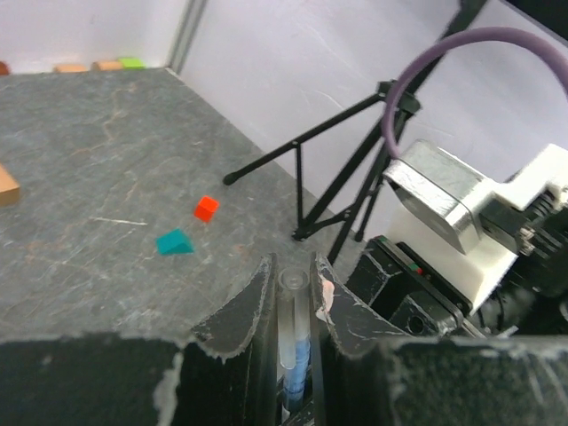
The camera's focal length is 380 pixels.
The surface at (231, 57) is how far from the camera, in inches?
32.1 in
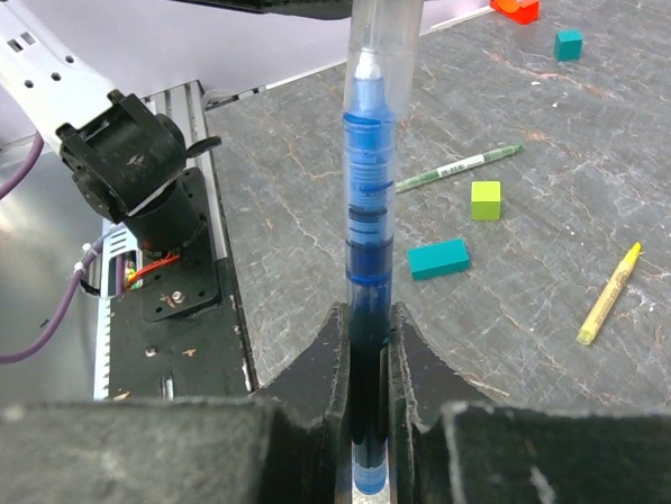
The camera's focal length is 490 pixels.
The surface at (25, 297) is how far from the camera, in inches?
19.8 in
